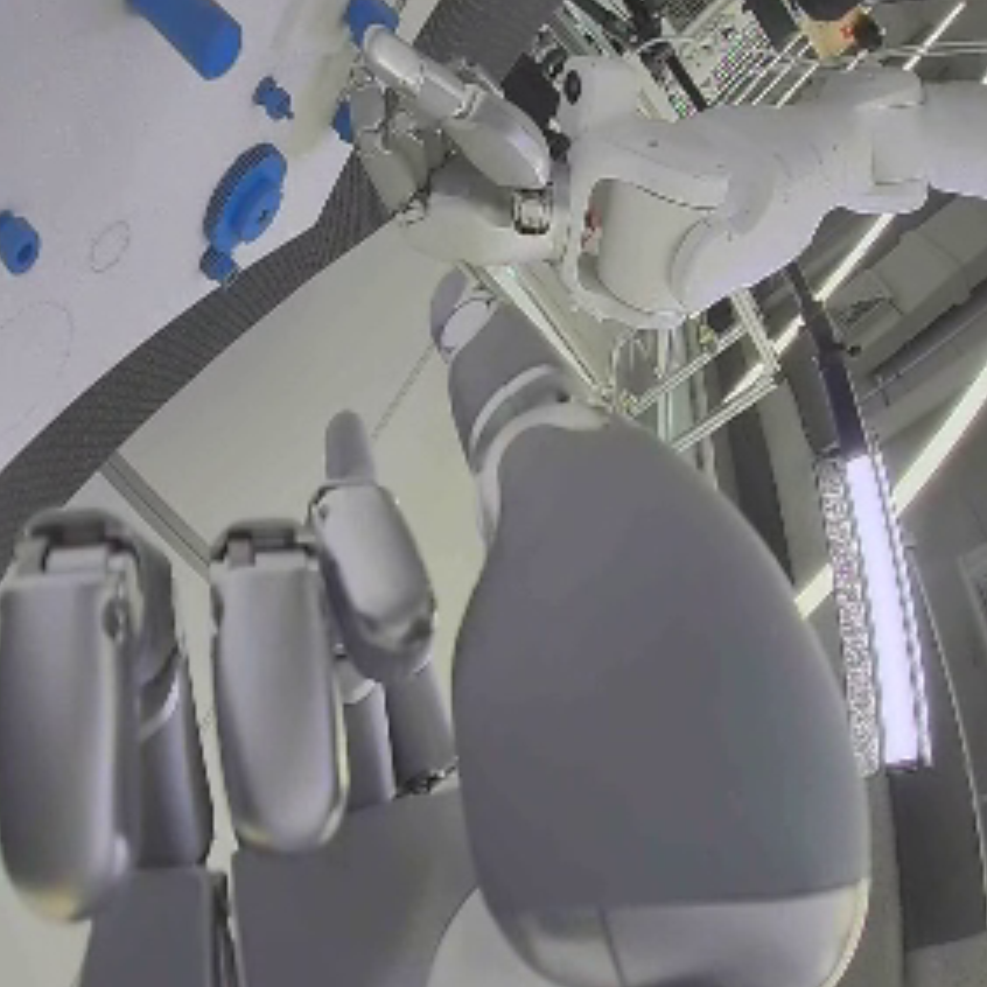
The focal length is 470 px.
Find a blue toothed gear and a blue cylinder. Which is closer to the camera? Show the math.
Blue toothed gear: at (246, 197), depth ≈ 24.0 cm
Blue cylinder: at (194, 36), depth ≈ 9.0 cm
Comparison: 9.0 < 24.0
Answer: blue cylinder
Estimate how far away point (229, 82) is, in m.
0.168
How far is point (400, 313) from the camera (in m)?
1.407
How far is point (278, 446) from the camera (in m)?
1.142
